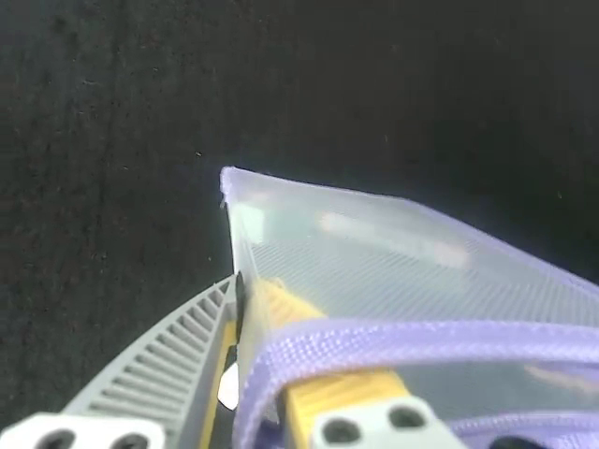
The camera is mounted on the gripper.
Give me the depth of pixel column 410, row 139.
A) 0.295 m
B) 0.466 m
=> A
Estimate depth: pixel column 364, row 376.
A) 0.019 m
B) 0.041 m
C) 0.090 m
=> C
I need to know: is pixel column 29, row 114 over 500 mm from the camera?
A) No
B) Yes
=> A
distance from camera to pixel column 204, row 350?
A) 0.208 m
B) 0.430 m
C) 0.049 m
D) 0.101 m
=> D
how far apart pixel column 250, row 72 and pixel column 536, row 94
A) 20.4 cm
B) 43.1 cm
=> A
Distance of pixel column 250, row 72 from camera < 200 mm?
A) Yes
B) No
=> B
